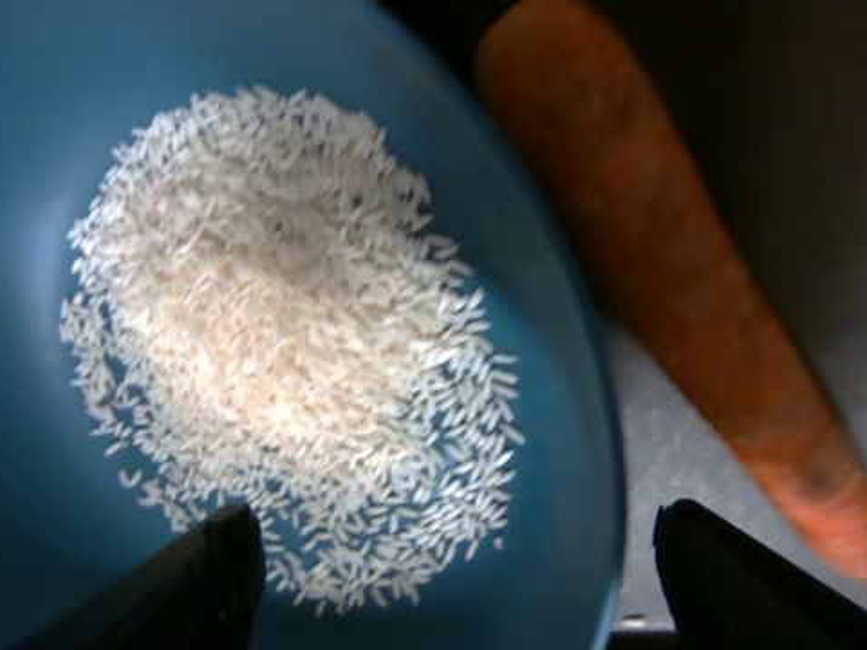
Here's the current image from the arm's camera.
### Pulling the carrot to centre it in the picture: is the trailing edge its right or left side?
right

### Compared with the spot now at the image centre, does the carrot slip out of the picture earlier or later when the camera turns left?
earlier

